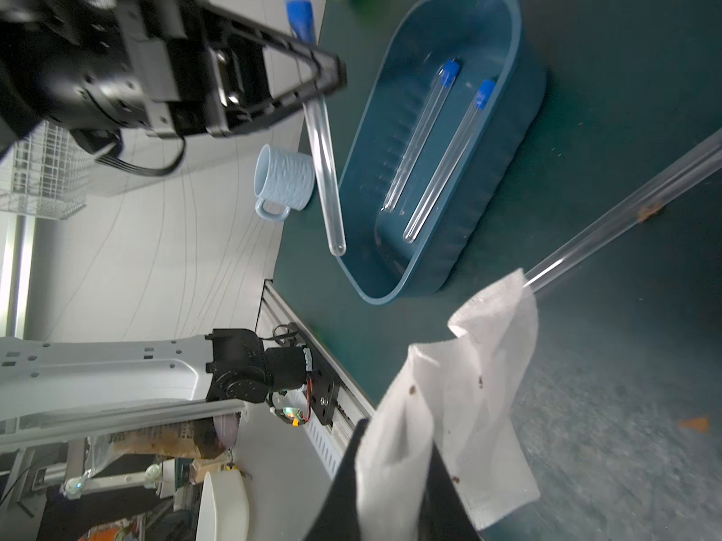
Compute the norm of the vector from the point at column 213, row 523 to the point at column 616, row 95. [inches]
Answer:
36.3 in
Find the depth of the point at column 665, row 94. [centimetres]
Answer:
16.4 cm
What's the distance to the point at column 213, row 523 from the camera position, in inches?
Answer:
26.8 in
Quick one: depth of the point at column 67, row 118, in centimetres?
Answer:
21.5 cm
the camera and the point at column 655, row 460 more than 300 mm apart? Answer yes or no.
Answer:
no
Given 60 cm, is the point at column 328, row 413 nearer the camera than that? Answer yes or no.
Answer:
yes
